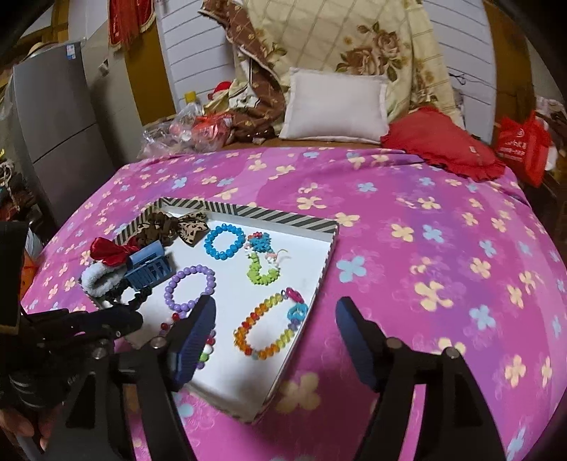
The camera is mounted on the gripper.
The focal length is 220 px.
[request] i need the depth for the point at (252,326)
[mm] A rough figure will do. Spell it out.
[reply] Two hundred one millimetres
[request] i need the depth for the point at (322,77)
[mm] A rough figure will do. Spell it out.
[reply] Six hundred eighty-eight millimetres
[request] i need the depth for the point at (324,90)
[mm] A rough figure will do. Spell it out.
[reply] Six hundred eighty-two millimetres
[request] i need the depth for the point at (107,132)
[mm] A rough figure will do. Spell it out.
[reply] One thousand one hundred eighty-eight millimetres
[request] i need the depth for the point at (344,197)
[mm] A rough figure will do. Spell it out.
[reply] Three hundred fifty-one millimetres
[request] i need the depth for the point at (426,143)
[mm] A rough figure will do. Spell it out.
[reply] Four hundred forty-seven millimetres
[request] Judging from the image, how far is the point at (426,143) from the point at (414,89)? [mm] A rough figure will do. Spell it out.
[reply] Three hundred seventy millimetres
